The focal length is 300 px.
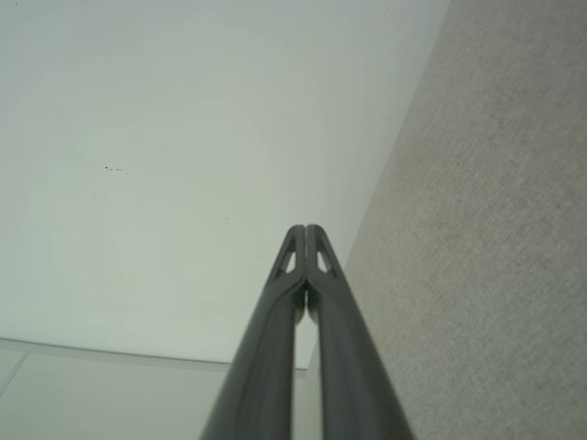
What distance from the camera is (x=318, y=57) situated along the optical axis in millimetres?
417

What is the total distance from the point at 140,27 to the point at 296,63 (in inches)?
8.71

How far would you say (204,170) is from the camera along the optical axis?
1.640 ft

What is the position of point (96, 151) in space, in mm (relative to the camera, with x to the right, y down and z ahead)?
(-325, -114, 496)

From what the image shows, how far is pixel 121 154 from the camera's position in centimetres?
49.7

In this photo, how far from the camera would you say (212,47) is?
416mm

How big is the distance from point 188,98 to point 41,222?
0.39 meters

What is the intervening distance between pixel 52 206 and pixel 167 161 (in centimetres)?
24.8

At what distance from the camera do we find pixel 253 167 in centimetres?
49.1

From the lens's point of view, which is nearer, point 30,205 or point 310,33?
point 310,33

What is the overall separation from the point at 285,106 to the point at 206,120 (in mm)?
123

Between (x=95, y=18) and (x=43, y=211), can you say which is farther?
(x=43, y=211)

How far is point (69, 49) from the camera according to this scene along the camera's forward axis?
423mm

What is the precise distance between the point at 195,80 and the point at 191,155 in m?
0.11

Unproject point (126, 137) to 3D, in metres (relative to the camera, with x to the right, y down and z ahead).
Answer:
(-0.266, -0.132, 0.482)

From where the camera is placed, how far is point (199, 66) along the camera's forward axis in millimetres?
426

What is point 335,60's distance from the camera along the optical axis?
42.0cm

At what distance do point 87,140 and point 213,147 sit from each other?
8.23 inches

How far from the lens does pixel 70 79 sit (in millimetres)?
442

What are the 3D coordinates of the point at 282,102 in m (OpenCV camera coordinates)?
(-0.017, -0.174, 0.441)

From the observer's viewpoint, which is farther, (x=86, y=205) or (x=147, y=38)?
(x=86, y=205)
